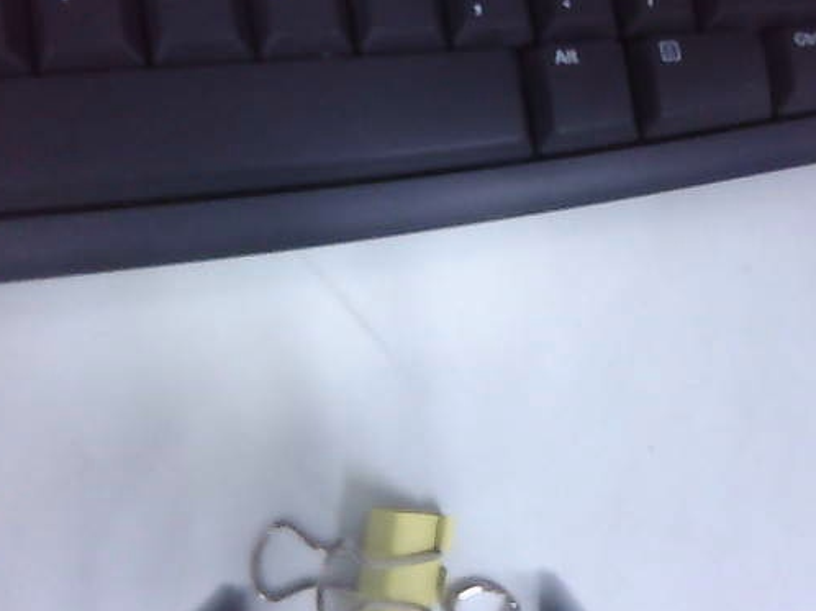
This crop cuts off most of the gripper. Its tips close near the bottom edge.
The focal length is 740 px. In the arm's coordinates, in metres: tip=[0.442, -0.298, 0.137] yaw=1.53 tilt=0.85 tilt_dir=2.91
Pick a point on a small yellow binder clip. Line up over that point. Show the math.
Small yellow binder clip: pixel (398, 582)
Spot straight below the gripper: (358, 583)
Offset right in the image ≈ 0.008 m
Offset up in the image ≈ 0.000 m
Image right, in the arm's axes = (cos(yaw), sin(yaw)) = (cos(1.53), sin(1.53)) = (0.041, 0.999)
Image up, in the arm's axes = (-sin(yaw), cos(yaw)) = (-0.999, 0.041)
Move = offset right · image right + offset up · image up = 0.008 · (0.041, 0.999) + 0.000 · (-0.999, 0.041) = (0.000, 0.008) m
Target = tip + move = (0.442, -0.298) + (0.000, 0.008) = (0.442, -0.290) m
Distance to move = √(0.000² + 0.008²) = 0.008 m
Lined up before the move (within 0.02 m)? 0.008 < 0.02, so yes
